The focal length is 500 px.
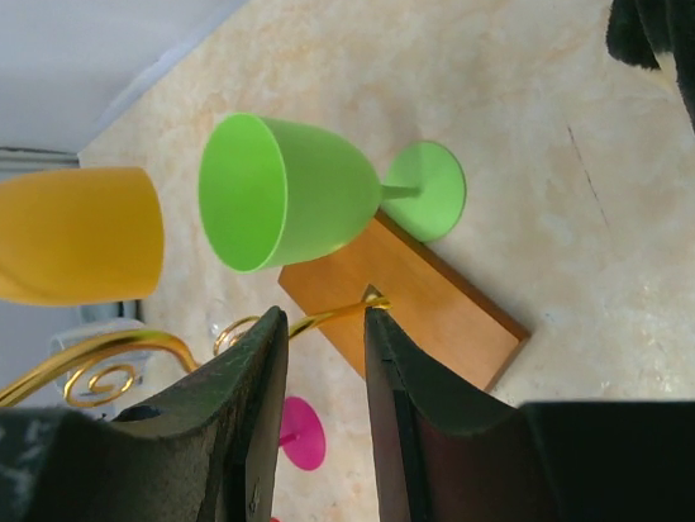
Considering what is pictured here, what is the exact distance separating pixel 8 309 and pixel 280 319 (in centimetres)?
89.8

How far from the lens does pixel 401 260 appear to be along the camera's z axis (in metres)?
0.37

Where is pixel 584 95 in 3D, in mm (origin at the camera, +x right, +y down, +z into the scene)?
(140, -98, 290)

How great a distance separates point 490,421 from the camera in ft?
0.23

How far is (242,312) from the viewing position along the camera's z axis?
55.6 centimetres

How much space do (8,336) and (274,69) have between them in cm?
68.7

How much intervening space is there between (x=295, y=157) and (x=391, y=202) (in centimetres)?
16.3

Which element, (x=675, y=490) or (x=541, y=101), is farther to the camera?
(x=541, y=101)

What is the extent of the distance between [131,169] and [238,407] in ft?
0.83

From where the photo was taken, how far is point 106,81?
2.187ft

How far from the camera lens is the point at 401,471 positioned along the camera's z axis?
77 millimetres

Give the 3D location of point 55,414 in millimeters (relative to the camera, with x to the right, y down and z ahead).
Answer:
(-20, 11, 34)

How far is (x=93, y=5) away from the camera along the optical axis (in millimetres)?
501

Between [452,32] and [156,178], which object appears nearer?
[452,32]

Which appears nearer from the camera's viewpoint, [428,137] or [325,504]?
[428,137]

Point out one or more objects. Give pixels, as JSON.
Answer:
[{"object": "green glass", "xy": [290, 190]}]

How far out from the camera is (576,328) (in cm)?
30.7

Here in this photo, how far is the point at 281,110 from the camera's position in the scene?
0.48 meters
